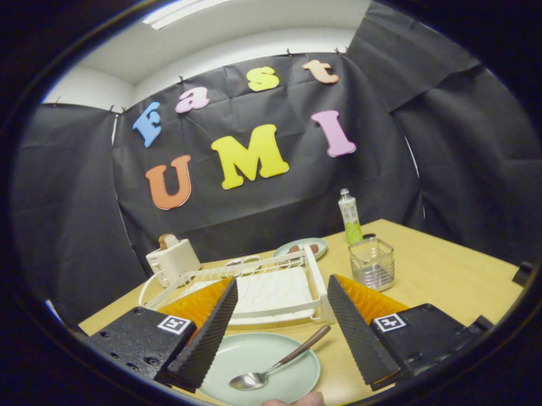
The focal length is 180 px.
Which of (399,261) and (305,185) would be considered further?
(305,185)

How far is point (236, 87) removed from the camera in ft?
2.898

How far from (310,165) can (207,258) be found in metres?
0.784

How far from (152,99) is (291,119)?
103.4 centimetres

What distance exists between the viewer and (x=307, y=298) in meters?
0.324

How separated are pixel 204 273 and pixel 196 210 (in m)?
0.499

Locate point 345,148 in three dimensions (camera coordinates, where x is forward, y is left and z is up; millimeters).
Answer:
(856, -386, 330)

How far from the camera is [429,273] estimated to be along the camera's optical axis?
23.5cm

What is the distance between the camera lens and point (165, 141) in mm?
898

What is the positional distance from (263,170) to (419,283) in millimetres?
837

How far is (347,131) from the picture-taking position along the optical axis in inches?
33.53

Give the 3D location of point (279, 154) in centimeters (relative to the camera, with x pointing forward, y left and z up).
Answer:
(89.6, -3.9, 28.1)

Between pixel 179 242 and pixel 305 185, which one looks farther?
pixel 305 185

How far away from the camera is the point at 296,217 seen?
88.9cm

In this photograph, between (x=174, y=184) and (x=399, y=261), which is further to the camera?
(x=174, y=184)

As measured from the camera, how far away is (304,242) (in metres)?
0.722

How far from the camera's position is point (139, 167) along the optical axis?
0.886 metres
